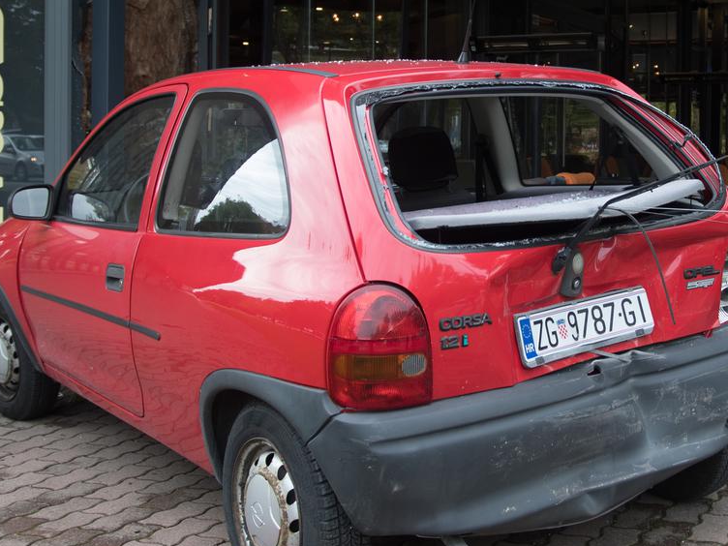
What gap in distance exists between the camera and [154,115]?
399cm

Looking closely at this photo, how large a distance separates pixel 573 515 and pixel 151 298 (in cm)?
154

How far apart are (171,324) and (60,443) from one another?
179cm

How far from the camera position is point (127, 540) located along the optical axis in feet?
12.5

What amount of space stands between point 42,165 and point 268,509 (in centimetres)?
401

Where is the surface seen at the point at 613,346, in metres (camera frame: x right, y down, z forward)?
(0.73, 0.22, 3.01)

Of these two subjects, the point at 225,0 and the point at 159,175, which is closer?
the point at 159,175

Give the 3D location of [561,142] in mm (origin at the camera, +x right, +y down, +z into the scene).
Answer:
(2122, -1393, 11001)

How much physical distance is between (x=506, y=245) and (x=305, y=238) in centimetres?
55

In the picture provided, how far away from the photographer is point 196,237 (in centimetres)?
337

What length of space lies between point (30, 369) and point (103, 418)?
16.8 inches

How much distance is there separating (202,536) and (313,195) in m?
1.49

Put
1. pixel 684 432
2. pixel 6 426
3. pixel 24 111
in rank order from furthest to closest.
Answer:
1. pixel 24 111
2. pixel 6 426
3. pixel 684 432

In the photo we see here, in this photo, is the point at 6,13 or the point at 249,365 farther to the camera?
the point at 6,13

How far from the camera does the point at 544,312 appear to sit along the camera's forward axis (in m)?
2.88

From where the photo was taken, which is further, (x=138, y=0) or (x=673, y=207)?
(x=138, y=0)

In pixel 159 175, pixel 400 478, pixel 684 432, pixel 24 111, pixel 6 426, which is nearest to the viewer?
pixel 400 478

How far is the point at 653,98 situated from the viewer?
51.6 feet

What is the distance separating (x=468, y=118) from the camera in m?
4.03

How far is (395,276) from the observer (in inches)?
106

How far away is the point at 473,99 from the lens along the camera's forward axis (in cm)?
348

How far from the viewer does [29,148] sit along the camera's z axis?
21.6 ft

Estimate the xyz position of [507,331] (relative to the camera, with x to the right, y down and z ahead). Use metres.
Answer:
(0.39, 0.16, 2.79)
